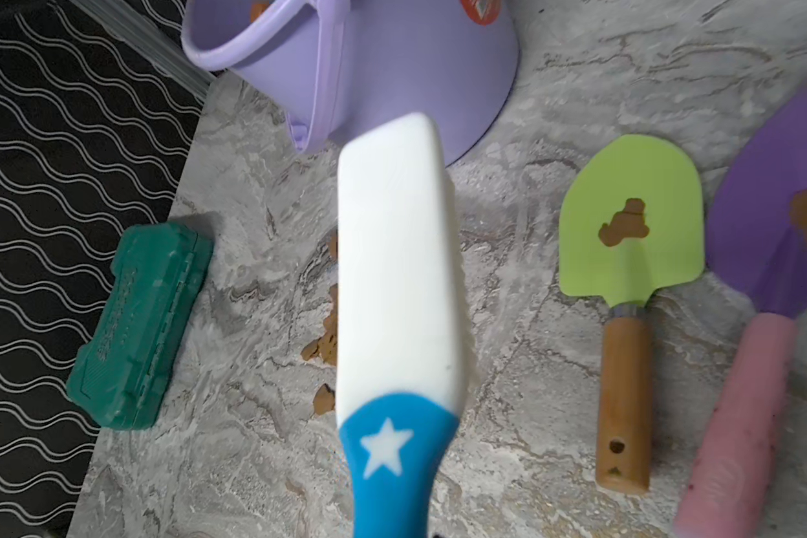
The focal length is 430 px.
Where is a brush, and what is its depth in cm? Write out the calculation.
Pixel: (401, 385)
Edge pixels: (336, 414), (459, 417)
Size in the image = sqrt((459 - 336)^2 + (417 - 414)^2) = 123 px
True size: about 3.0 cm
Depth = focal length * true size / size in the image = 430 * 3.0 / 123 = 10.5 cm
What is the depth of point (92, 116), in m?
0.672
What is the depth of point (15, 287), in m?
0.597
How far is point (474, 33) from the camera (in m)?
0.286
